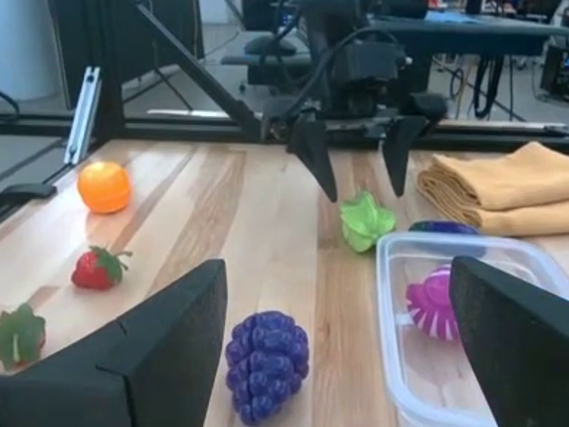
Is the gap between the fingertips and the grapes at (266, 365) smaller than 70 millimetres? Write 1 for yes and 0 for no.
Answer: 0
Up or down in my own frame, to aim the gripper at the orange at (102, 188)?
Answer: down
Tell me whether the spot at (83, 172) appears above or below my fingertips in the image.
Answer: above
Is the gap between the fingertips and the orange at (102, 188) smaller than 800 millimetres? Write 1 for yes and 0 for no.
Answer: 1
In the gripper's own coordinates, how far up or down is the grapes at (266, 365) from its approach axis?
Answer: down: 121 millimetres
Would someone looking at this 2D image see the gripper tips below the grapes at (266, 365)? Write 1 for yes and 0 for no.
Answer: 0
